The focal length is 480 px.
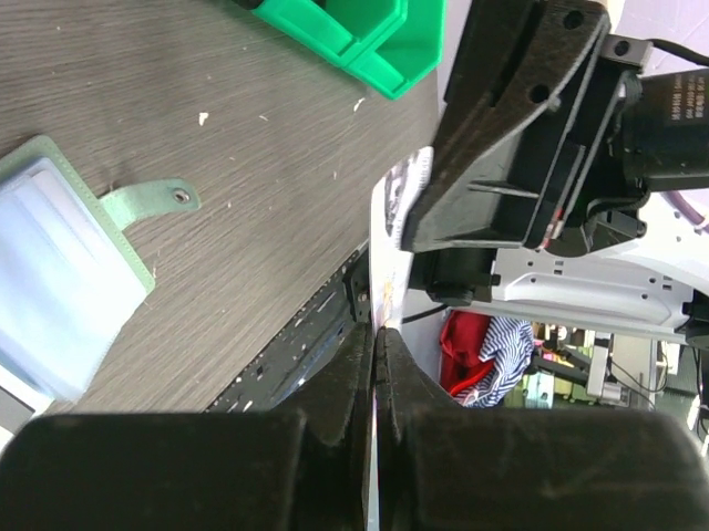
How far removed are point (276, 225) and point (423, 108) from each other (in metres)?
0.386

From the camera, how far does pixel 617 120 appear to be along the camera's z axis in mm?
246

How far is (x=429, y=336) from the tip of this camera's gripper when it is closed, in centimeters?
73.1

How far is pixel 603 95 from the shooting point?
19.6 cm

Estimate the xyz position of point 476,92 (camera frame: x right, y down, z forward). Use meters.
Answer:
(0.047, -0.066, 0.181)

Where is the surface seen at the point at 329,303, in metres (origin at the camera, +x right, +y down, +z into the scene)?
(-0.025, 0.040, 0.505)

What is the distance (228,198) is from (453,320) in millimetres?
668

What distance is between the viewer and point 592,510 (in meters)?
0.028

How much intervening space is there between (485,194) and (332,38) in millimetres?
249

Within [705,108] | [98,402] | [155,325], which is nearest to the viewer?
[705,108]

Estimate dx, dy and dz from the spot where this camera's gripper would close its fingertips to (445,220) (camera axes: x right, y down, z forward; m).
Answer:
(0.027, -0.035, 0.022)

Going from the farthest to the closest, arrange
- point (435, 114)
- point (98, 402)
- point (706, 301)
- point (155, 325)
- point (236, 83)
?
point (435, 114) → point (706, 301) → point (236, 83) → point (155, 325) → point (98, 402)

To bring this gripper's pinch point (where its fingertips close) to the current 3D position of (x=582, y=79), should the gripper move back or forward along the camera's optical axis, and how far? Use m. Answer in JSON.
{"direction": "forward", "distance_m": 0.032}

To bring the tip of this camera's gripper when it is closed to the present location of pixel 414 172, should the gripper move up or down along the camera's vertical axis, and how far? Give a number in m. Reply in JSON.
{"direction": "up", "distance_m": 0.050}

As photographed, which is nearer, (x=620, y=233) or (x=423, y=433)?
(x=423, y=433)

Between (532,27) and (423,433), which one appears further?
(532,27)

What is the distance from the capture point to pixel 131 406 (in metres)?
0.294

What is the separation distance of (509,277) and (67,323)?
1.346 feet

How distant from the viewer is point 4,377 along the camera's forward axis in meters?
0.216

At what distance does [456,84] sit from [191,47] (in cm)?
19.3

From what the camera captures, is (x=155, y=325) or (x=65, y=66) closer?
(x=65, y=66)

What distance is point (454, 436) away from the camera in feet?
0.105

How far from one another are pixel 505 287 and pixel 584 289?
0.079 m

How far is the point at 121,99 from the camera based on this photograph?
10.39 inches

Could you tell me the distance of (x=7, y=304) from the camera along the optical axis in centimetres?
21.4

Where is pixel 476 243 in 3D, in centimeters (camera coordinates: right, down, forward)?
(5.1, -0.9, 19.4)

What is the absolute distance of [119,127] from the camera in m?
0.264
